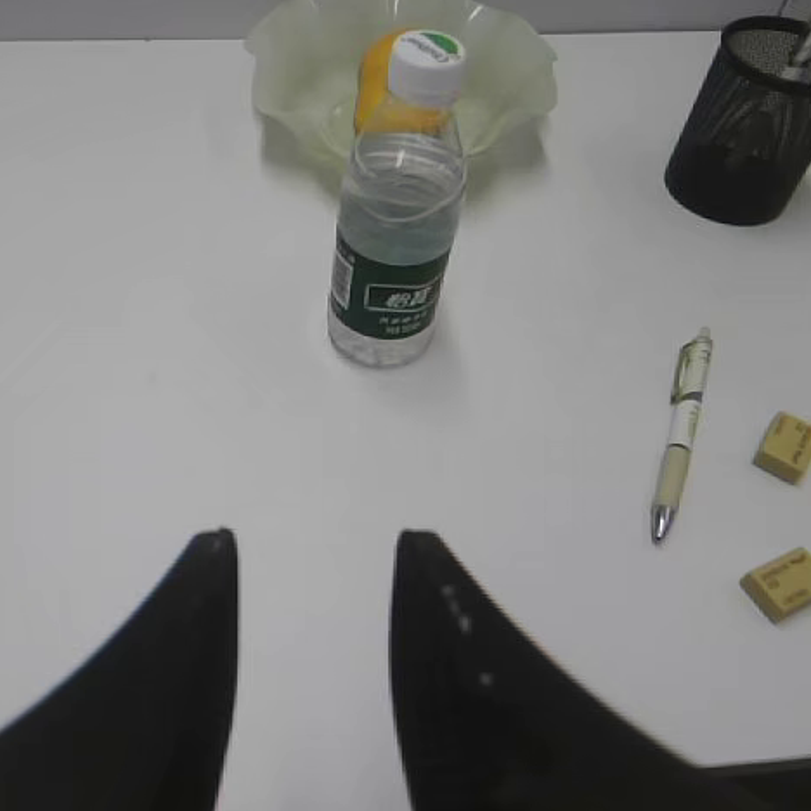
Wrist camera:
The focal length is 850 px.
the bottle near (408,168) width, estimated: 53 mm
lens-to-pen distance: 439 mm
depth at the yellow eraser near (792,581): 366 mm
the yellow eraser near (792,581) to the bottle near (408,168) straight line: 240 mm
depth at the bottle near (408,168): 366 mm
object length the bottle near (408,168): 169 mm
